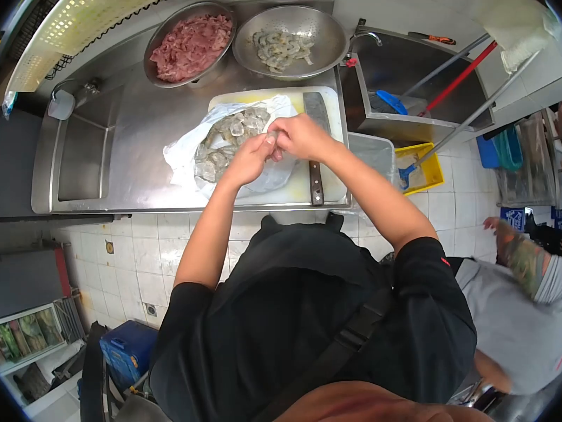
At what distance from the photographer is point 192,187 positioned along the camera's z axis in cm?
56.5

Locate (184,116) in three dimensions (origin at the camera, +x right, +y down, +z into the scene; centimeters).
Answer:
(-33.8, -32.3, 64.4)

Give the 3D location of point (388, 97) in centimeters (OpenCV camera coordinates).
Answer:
(58.6, -61.2, 95.2)

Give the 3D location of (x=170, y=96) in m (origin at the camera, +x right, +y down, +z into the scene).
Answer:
(-0.417, -0.421, 0.647)

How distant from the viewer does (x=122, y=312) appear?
5.119 ft

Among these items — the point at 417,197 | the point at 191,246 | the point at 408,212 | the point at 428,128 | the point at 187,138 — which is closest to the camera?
the point at 408,212

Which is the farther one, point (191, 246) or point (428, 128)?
point (428, 128)

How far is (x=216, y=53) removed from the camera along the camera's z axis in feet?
1.576

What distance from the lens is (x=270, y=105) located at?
52.6 cm

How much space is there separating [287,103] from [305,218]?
2.960ft

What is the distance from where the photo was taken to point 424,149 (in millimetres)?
1134

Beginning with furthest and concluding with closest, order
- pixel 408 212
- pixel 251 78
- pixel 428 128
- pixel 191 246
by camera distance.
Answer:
pixel 428 128
pixel 251 78
pixel 191 246
pixel 408 212

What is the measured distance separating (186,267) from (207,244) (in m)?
0.065

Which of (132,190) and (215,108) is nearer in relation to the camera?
(215,108)

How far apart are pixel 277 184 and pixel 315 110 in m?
0.243

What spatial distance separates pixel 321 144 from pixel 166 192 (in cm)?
49.8

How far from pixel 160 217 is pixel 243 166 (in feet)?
4.773

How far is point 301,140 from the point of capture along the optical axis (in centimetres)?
35.8

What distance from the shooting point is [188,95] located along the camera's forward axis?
642 millimetres

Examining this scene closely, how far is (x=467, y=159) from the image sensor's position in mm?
1330

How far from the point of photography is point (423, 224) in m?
0.317

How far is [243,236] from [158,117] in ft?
3.133

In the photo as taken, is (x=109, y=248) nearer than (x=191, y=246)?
No
